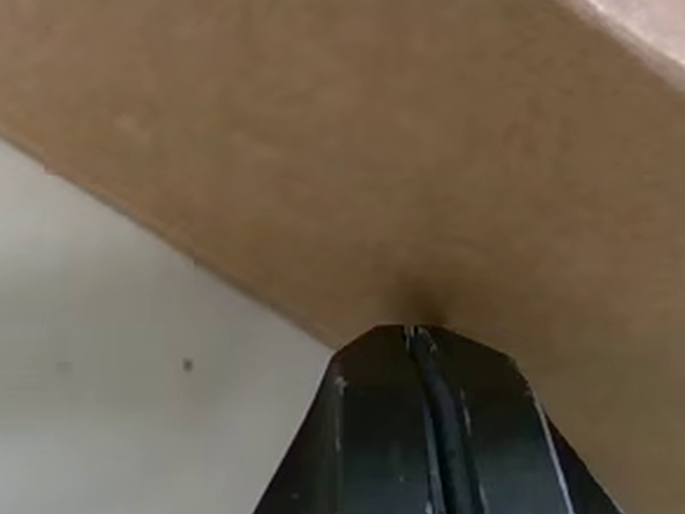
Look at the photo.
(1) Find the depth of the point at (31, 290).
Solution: 9.8 cm
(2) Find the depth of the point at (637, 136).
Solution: 6.9 cm
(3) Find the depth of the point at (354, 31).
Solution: 7.0 cm
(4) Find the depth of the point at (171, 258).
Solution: 10.7 cm
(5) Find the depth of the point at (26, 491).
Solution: 8.9 cm
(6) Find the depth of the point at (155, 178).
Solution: 9.6 cm
